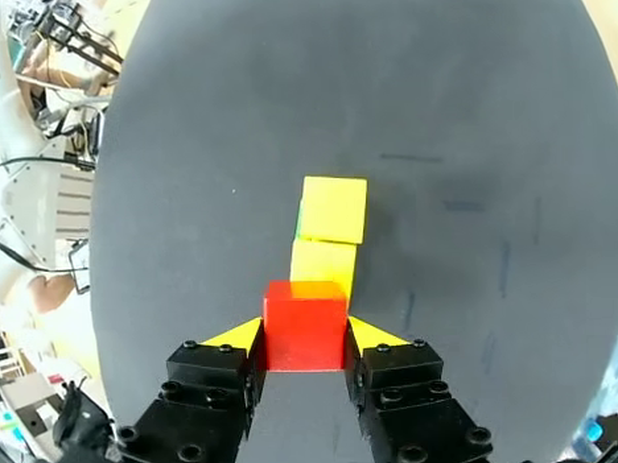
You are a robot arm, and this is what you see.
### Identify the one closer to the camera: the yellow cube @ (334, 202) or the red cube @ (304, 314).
The red cube.

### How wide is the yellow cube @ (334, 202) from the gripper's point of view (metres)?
0.031 metres.

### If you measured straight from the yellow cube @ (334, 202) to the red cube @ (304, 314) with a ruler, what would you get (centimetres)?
5.9 centimetres.

